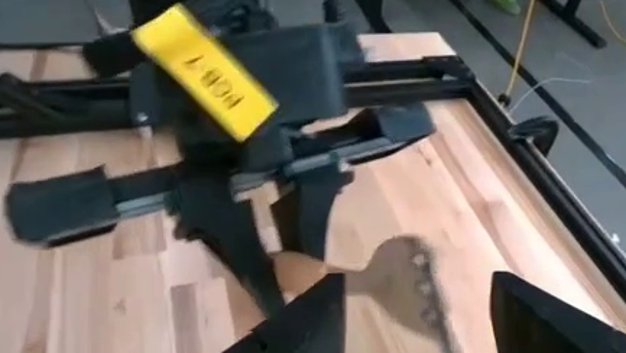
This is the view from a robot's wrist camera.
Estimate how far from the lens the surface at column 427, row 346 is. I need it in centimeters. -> Roughly 38.0cm from the viewpoint.
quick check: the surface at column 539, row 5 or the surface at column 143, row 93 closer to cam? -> The surface at column 143, row 93, I think.
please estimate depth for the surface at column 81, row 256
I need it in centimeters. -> The depth is 43.4cm.
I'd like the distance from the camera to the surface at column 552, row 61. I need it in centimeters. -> That's 266.0cm.
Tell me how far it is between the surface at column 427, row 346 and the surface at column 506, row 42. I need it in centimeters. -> They're about 279.9cm apart.
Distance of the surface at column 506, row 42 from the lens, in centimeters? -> 277.6cm or so.
